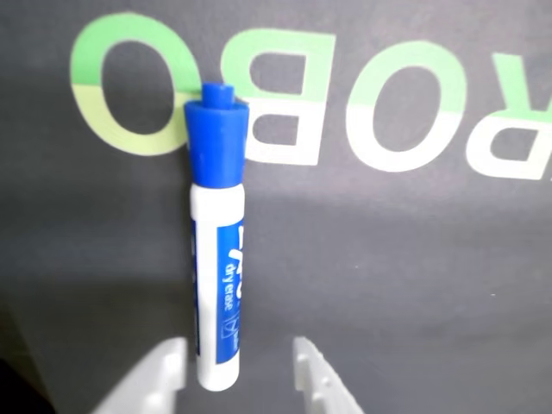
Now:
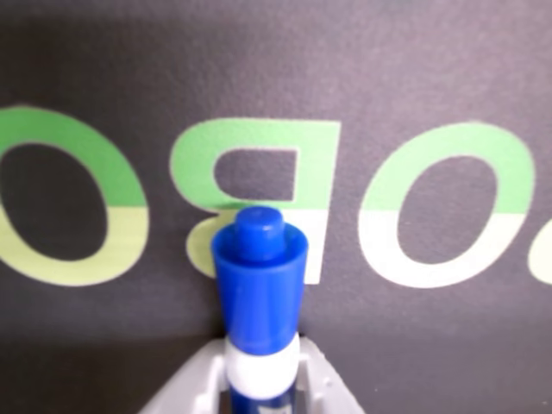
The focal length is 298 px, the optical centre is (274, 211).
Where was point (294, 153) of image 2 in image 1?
[304, 57]
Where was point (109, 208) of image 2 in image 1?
[176, 93]
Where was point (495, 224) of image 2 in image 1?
[440, 121]
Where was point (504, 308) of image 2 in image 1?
[449, 194]
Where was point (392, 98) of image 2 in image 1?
[370, 20]
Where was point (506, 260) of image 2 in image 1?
[449, 151]
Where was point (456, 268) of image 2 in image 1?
[413, 156]
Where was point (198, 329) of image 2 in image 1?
hidden
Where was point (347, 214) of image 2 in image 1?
[338, 107]
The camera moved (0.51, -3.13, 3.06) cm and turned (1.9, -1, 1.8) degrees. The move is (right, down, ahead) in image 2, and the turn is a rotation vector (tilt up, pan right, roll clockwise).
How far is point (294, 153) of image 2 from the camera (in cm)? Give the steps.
Match in image 1: (304, 57)
Lens distortion: small
With the camera's turn undone = (304, 57) rotated by (-1.9, 1, -1.8) degrees = (304, 68)
Shift in y = 68 - 153 = -85 px
Pixels from centre = 68 - 211 = -143 px
Depth = (focal length * move down - pixels from centre * move ahead) / shift = (298 * (-3.13) - (-143) * 3.06) / (-85) = (-932.74 - (-437.58)) / (-85) = -495.16 / (-85) = 5.8 cm
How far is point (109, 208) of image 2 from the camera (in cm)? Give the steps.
Match in image 1: (176, 93)
Lens distortion: small
With the camera's turn undone = (176, 93) rotated by (-1.9, 1, -1.8) degrees = (179, 108)
Shift in y = 108 - 208 = -100 px
Pixels from centre = 108 - 211 = -103 px
Depth = (focal length * move down - pixels from centre * move ahead) / shift = (298 * (-3.13) - (-103) * 3.06) / (-100) = (-932.74 - (-315.18)) / (-100) = -617.56 / (-100) = 6.2 cm
